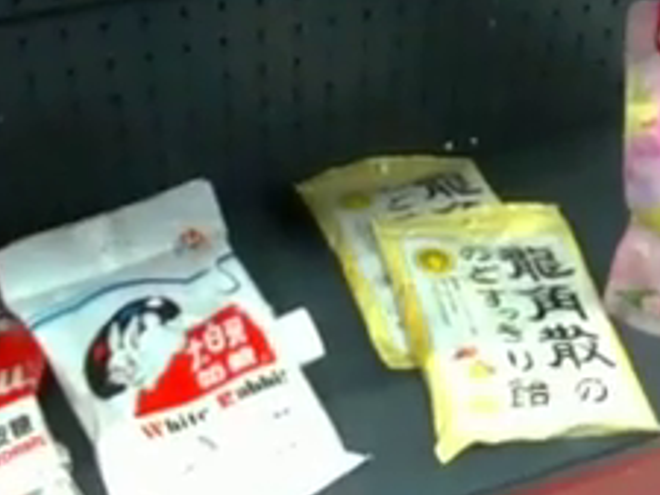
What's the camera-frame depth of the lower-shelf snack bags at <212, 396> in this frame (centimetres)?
That's 50.4cm.
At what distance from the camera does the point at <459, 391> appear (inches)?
Roughly 20.9in from the viewpoint.
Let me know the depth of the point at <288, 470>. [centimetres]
Roughly 49.5cm.
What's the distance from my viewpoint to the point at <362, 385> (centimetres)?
It's roughly 55.9cm from the lens.
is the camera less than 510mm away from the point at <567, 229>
No
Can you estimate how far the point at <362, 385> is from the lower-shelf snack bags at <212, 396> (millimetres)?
Looks like 98mm.
